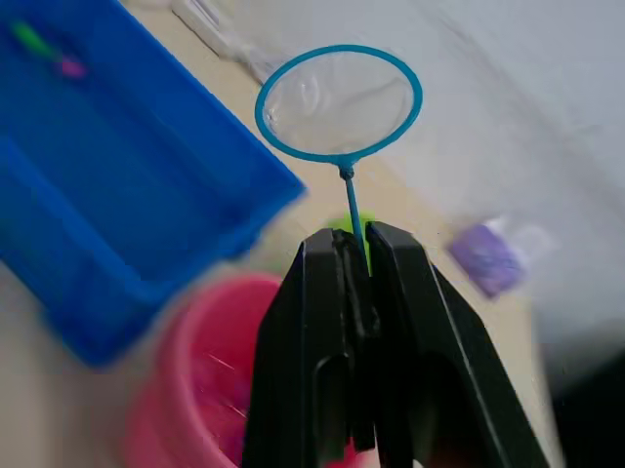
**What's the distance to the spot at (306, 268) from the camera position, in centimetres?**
7.0

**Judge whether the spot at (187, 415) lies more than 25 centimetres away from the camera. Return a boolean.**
false

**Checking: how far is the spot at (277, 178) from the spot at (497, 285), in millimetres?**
493

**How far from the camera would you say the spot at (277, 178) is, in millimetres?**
346

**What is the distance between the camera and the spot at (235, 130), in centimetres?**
34.2

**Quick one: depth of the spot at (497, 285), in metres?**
0.661

